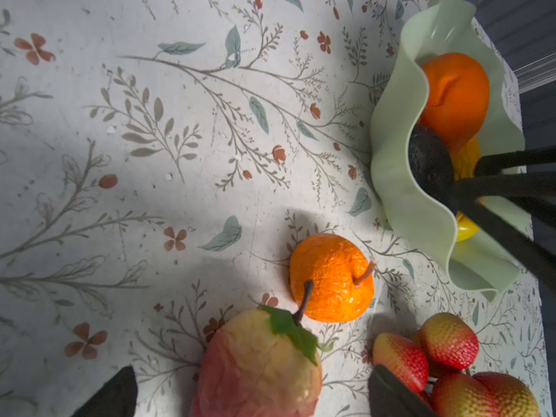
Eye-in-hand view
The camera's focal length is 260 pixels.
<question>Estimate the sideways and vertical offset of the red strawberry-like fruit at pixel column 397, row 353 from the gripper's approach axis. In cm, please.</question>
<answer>Right by 10.5 centimeters / down by 6.8 centimeters.</answer>
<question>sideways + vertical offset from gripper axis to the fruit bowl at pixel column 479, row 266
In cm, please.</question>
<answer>Right by 19.8 centimeters / down by 3.7 centimeters.</answer>
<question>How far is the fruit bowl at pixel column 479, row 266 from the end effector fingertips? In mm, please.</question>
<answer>236 millimeters.</answer>
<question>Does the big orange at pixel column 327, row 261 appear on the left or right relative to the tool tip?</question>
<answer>Right.</answer>
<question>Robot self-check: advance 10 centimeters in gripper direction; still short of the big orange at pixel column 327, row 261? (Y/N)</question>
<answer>N.</answer>
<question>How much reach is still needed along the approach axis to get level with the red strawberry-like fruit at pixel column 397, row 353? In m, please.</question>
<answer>0.067 meters.</answer>
